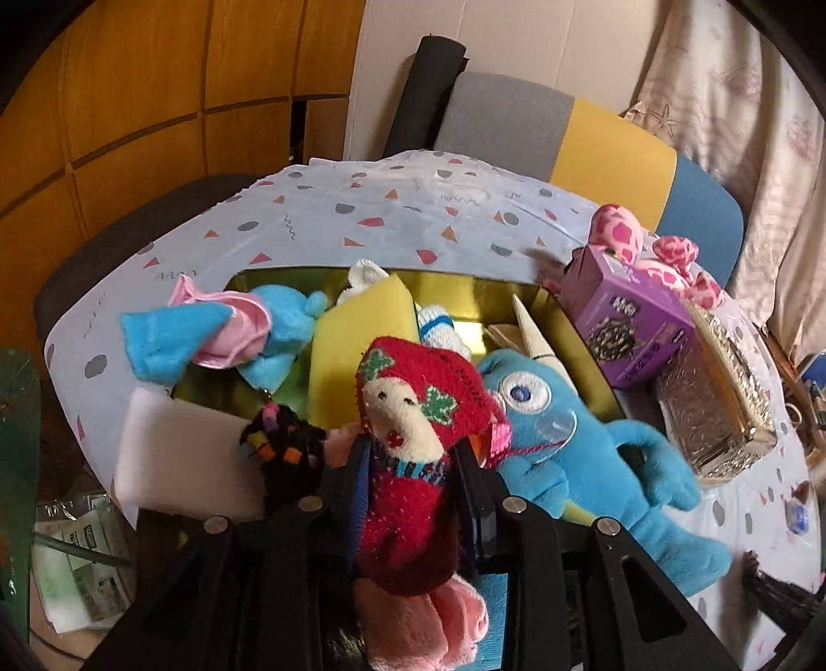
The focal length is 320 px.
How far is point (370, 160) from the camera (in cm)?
121.2
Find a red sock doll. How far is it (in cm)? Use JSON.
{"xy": [423, 399], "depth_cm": 10.5}
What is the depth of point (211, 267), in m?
0.31
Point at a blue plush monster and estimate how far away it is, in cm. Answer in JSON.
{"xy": [586, 472], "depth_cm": 12.6}
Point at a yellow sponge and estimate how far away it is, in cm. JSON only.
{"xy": [380, 310], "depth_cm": 18.9}
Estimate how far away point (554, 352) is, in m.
0.26
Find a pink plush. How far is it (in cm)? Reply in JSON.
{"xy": [242, 338], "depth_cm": 14.2}
